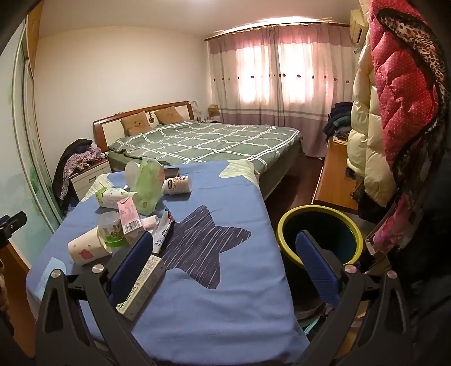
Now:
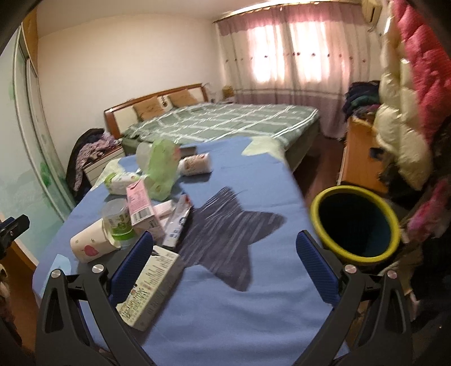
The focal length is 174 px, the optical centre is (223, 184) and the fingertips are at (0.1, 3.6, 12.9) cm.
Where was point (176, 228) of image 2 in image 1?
[159, 238]
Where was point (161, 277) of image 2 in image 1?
[147, 276]
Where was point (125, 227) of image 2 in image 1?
[117, 235]
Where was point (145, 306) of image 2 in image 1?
[134, 298]
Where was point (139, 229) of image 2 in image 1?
[129, 237]
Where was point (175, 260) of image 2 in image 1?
[158, 263]
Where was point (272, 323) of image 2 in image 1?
[235, 315]
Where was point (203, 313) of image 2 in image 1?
[180, 306]
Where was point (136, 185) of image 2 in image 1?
[126, 200]
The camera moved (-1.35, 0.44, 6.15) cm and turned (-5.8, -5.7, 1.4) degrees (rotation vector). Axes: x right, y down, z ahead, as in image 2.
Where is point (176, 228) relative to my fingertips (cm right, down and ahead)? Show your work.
In image 1: (159, 238)
Lens distortion: small
With the camera's turn undone = (159, 238) rotated by (5.8, 5.7, -1.4) degrees = (180, 219)
Shift in y = 219 - 228 = -9 px, too small to triangulate
Depth by eye: about 26.2 cm
Right of the camera: about -7.6 cm
Down from the camera: about 7.1 cm
Offset = (right, down, depth) - fingertips = (-7.6, 7.1, 26.2) - (0.1, 3.6, 12.9) = (-7.7, 3.5, 13.3) cm
If I closed now, would that point be between the fingertips? no
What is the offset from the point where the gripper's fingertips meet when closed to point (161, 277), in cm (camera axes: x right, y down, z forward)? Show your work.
In image 1: (147, 276)
Lens distortion: too large to triangulate
Depth by eye: about 17.9 cm
Right of the camera: about -7.6 cm
Down from the camera: about 11.4 cm
Offset = (right, down, depth) - fingertips = (-7.6, 11.4, 17.9) - (0.1, 3.6, 12.9) = (-7.7, 7.8, 5.0) cm
If I closed now, would that point be between the fingertips? no
